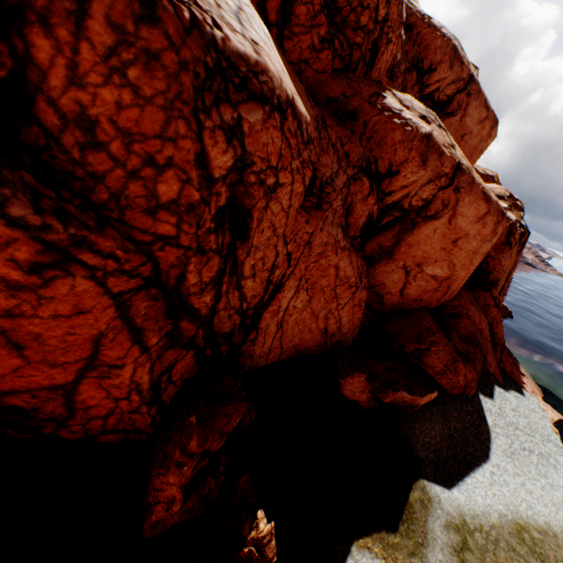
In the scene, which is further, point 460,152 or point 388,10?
point 460,152

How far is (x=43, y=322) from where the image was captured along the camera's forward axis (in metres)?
5.97

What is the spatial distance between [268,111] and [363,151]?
885cm

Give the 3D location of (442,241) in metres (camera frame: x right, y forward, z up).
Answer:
(11.18, 19.50, 2.77)

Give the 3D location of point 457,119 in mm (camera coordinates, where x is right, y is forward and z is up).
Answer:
(17358, 27703, 15973)

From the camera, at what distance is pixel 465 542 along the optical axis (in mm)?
11688

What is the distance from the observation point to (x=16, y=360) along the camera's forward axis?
6207 millimetres

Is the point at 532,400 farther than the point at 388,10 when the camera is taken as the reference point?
Yes

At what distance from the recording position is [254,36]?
7.39 metres

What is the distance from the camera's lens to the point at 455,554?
11.1 metres

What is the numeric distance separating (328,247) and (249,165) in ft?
21.8

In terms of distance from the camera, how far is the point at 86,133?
5562mm

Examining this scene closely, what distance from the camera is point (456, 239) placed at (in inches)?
775

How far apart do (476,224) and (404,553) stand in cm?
1932

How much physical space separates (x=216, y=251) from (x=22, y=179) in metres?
4.04

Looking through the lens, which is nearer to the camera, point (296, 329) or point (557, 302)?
point (296, 329)

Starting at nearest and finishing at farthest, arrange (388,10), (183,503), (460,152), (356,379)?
(183,503)
(356,379)
(388,10)
(460,152)

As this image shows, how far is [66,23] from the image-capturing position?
4926 mm

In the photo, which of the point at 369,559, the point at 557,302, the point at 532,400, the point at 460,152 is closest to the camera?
the point at 369,559

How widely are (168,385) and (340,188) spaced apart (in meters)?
11.3

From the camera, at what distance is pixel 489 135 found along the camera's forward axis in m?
29.8

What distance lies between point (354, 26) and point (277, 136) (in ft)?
39.0

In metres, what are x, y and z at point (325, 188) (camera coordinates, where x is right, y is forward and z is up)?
(2.07, 13.12, 4.32)
